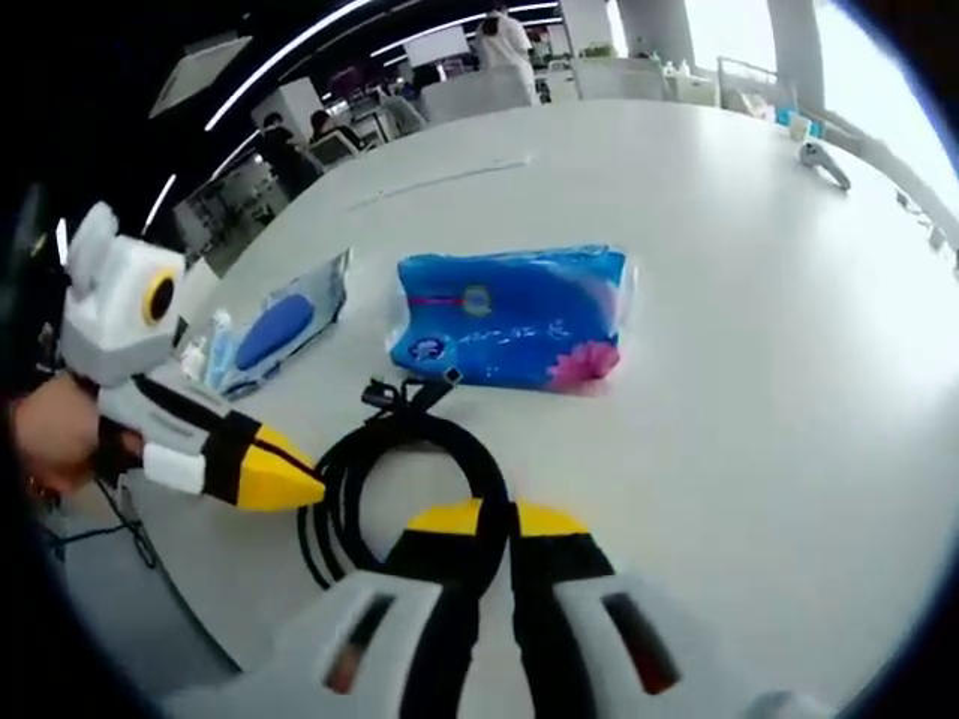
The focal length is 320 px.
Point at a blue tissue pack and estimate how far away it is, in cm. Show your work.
Position in the image: (531, 321)
Edge pixels: (510, 253), (510, 387)
Size in the image = 387 − 253 = 134 px
Real size ≈ 7.5 cm
Depth = focal length × real size / size in the image = 320 × 7.5 / 134 = 17.9 cm
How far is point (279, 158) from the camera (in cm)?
219.4
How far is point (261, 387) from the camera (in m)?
0.22
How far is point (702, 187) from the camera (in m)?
0.24
